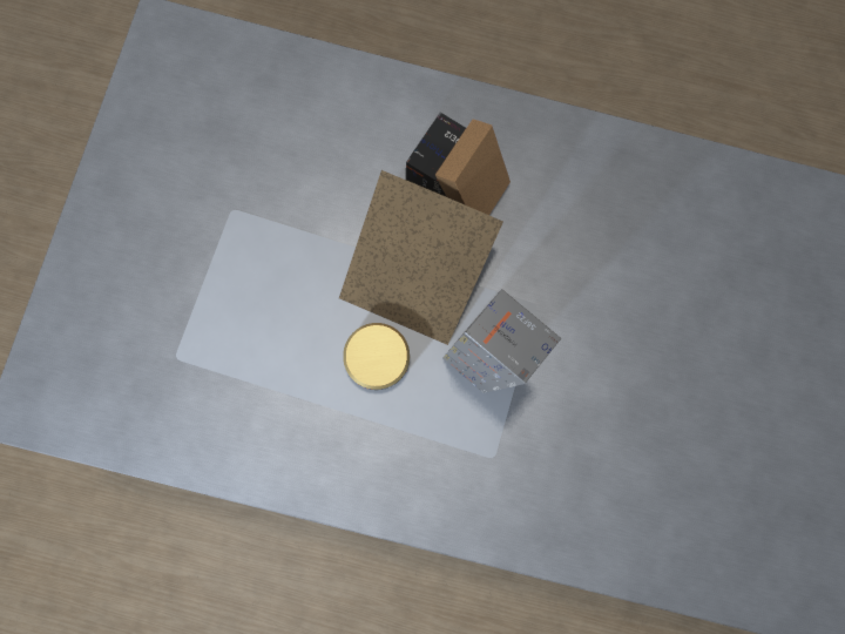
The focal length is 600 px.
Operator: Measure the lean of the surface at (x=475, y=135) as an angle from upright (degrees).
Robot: approx. 66°
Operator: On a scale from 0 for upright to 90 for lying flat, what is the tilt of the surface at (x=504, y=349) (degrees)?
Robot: approx. 90°
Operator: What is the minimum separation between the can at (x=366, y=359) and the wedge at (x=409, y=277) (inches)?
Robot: approx. 0.4 inches
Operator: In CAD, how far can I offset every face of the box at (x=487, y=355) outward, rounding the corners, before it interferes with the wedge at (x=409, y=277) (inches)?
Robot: approx. 0.2 inches
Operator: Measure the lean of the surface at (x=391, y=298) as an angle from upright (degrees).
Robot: approx. 54°
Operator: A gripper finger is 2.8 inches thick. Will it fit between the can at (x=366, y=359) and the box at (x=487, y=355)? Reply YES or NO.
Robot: NO
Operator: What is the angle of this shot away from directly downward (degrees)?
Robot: approx. 10°
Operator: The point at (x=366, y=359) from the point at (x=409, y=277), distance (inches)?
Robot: approx. 4.6 inches
